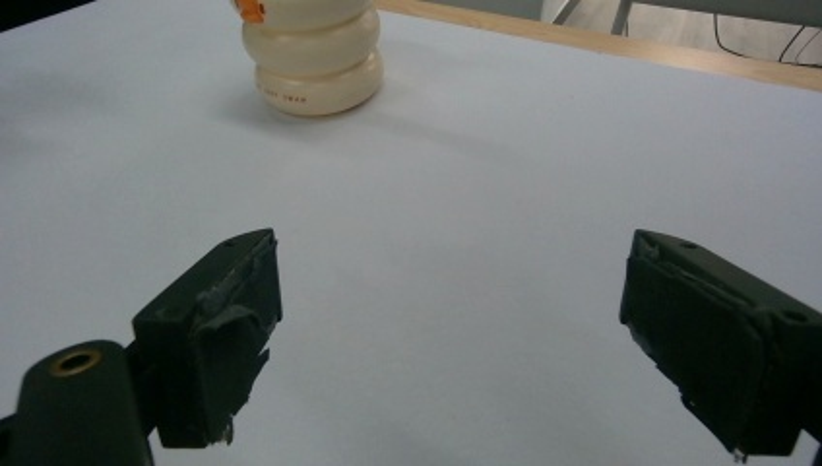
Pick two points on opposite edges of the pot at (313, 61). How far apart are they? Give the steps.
Physical size ≈ 9.3 cm
Edge pixels: (252, 58), (380, 58)
Apparent size = 380 - 252 = 128 px
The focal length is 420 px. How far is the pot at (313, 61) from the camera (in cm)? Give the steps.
Depth = focal length · physical size / apparent size = 420 · 9.3 / 128 = 30.5 cm
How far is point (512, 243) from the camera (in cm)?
23.3
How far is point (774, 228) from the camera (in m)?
0.232
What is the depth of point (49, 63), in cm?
41.4
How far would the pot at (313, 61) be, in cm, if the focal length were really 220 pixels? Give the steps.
Depth = focal length · physical size / apparent size = 220 · 9.3 / 128 = 16.0 cm
